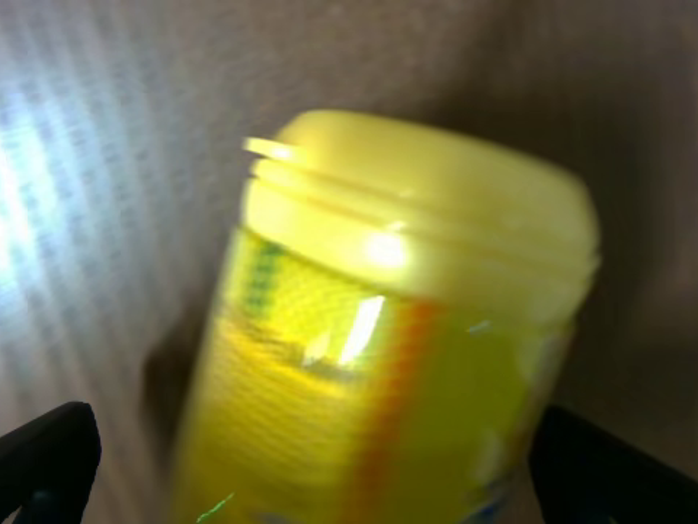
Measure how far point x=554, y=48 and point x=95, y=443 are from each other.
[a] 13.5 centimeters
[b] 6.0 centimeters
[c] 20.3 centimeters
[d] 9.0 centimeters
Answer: a
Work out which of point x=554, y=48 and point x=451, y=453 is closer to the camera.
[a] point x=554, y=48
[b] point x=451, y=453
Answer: b
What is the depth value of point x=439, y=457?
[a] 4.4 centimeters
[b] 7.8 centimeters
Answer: b
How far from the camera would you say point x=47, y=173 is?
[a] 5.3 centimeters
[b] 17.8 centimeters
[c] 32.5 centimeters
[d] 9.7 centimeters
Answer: d
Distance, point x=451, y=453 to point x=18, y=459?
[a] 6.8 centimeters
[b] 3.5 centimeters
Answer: a
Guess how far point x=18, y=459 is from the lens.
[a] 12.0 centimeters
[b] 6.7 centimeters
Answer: b
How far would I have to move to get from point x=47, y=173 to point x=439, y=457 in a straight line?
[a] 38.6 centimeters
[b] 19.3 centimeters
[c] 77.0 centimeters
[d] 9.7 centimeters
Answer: d
